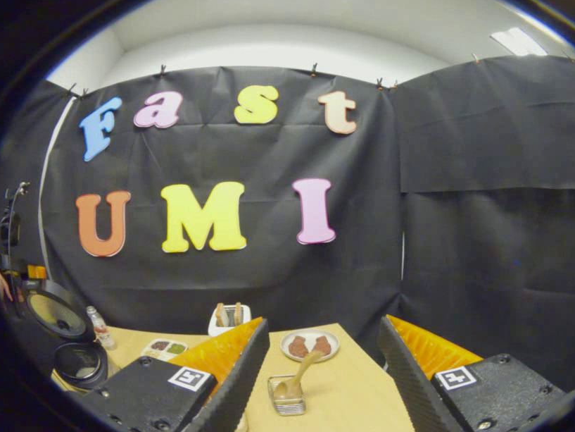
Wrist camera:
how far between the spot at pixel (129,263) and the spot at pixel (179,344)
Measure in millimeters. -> 439
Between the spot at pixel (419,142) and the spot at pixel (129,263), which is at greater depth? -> spot at pixel (419,142)
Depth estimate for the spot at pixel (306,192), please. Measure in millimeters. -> 977
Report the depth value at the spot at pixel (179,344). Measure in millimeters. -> 639
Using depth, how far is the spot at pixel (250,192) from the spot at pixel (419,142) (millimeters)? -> 859
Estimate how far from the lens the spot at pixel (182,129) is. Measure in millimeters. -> 890
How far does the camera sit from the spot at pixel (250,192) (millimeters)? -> 953
